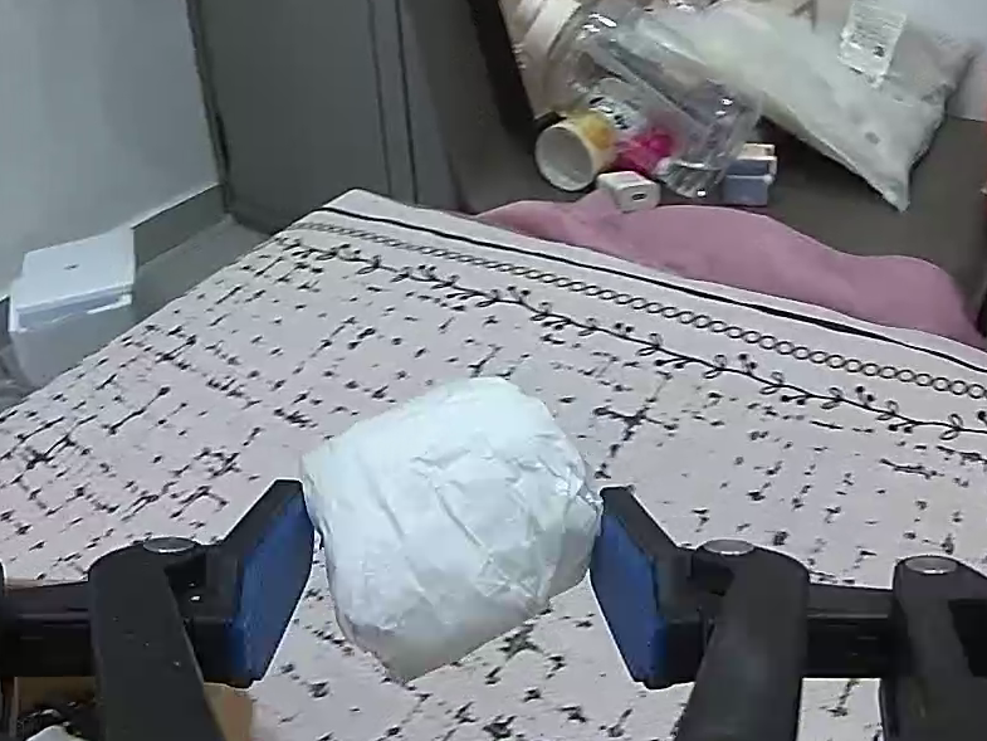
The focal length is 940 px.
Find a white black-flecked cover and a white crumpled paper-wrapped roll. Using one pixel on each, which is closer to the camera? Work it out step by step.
White black-flecked cover: pixel (804, 429), depth ≈ 46.9 cm
White crumpled paper-wrapped roll: pixel (450, 532), depth ≈ 12.3 cm
Comparison: 12.3 < 46.9
Closer to the camera: white crumpled paper-wrapped roll
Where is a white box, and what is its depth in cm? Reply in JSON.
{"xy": [73, 279], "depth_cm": 136.5}
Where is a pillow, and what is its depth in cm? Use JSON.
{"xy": [804, 53], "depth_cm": 83.5}
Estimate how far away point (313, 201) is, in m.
1.65
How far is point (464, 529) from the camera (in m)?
0.12
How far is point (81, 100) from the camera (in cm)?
150.2
